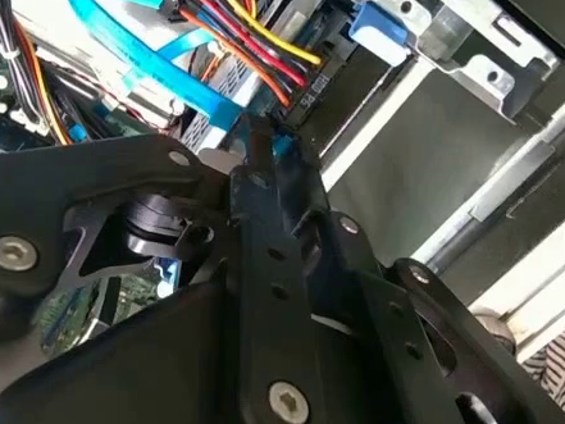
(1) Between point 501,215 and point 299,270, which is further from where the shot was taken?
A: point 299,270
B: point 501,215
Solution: B
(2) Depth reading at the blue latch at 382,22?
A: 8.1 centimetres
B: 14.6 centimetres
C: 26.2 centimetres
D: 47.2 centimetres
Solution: B
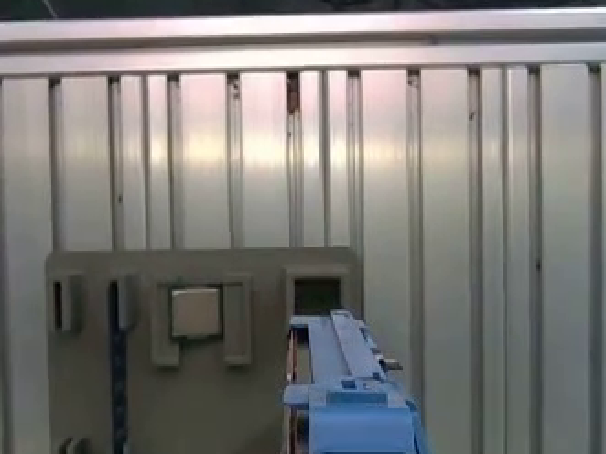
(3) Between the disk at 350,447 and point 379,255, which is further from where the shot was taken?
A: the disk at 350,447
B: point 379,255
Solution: B
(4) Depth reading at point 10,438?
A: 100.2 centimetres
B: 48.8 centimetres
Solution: B
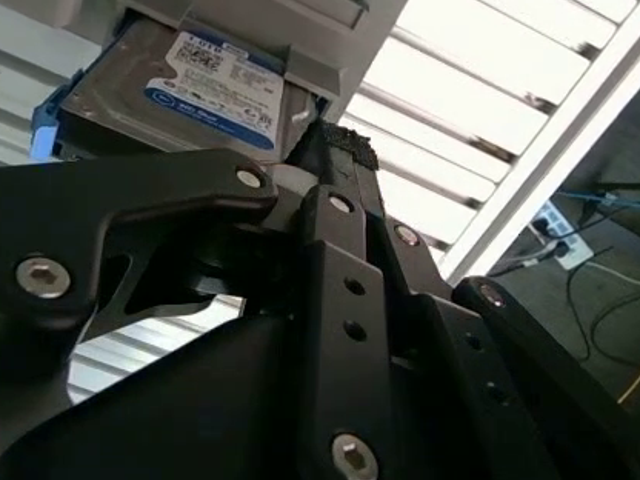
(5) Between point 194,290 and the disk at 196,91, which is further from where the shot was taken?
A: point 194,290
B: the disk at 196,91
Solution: B
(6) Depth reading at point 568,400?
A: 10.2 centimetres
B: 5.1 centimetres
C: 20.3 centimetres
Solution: A
